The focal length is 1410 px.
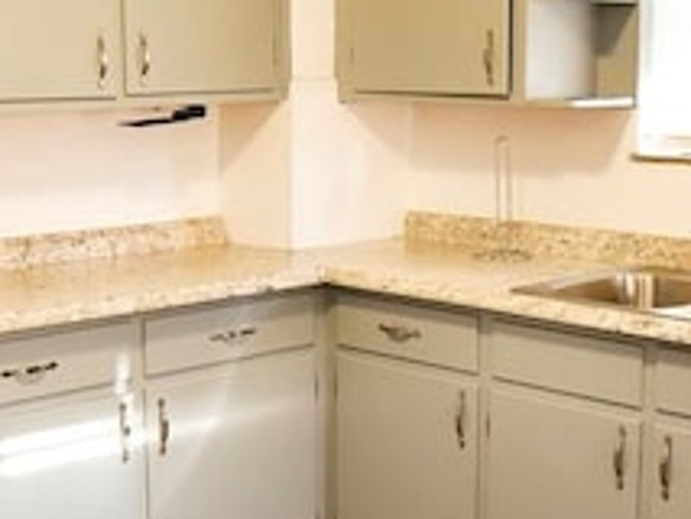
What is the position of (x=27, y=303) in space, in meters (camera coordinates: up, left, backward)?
(-0.10, 0.75, -3.30)

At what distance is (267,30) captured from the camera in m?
4.03

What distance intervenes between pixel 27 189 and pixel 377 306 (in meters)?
1.02

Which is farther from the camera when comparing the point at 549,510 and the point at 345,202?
the point at 345,202

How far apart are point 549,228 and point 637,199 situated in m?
0.30

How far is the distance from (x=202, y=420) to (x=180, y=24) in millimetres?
1075

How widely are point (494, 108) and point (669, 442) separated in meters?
1.40

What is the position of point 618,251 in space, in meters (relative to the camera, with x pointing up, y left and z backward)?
(0.02, -0.75, -3.90)

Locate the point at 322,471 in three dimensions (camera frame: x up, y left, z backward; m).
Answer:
(-0.60, 0.06, -3.94)

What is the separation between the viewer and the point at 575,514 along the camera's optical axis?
3.35 m

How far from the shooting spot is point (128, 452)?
3456 mm

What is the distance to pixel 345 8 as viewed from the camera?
414cm

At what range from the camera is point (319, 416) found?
12.8 ft

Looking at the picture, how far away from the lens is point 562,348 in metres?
3.31

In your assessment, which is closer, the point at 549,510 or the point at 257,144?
the point at 549,510

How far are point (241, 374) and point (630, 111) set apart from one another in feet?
4.23

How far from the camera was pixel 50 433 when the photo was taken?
10.8ft

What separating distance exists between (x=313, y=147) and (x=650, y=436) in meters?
1.43

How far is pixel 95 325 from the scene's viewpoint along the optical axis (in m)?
3.37

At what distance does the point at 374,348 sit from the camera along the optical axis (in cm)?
378
